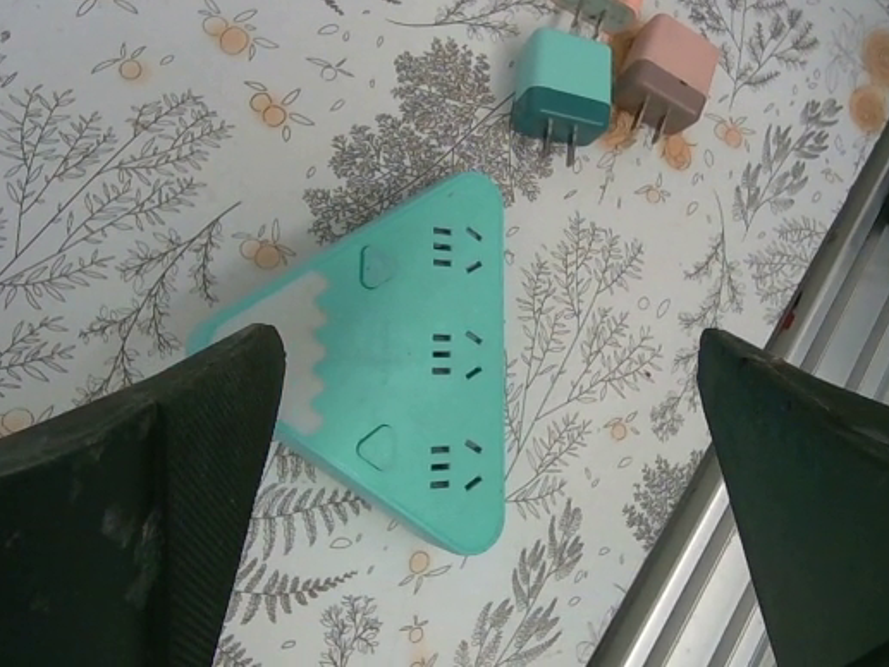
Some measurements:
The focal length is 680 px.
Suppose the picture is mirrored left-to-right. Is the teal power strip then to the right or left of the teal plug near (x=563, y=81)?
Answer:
right
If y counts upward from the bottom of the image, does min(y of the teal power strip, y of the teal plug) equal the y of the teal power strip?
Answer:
yes
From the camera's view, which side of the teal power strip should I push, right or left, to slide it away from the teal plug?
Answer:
right
